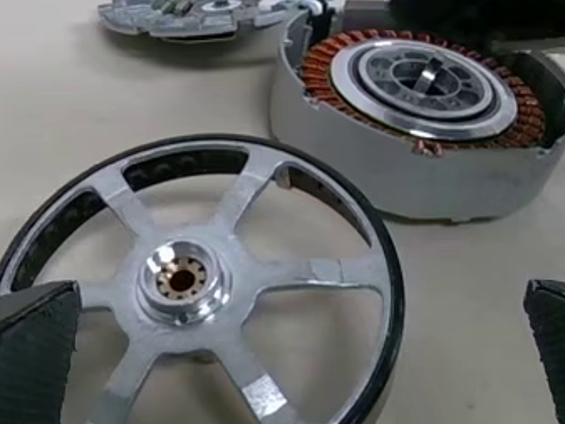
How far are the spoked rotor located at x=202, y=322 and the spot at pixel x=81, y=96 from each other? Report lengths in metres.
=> About 0.115 metres.
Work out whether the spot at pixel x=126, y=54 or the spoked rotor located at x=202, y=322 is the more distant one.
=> The spot at pixel x=126, y=54 is farther.
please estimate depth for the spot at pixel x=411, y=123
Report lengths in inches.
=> Around 7.3 inches.
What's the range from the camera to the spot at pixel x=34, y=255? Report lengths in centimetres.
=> Looks like 14.0 centimetres.
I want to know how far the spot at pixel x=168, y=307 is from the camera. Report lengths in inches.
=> 4.7 inches, roughly.
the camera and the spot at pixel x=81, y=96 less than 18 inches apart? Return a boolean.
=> True
